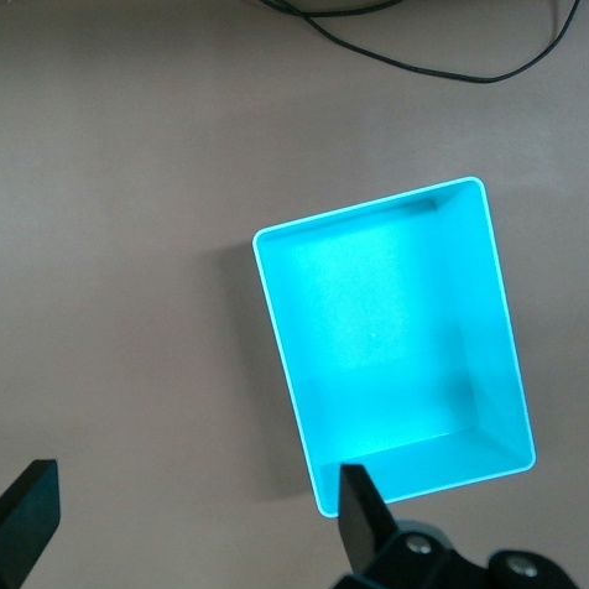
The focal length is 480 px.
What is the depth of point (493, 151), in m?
0.572
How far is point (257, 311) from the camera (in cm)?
59.2
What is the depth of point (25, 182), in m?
0.576
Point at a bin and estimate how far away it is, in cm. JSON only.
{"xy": [392, 322], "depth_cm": 59.2}
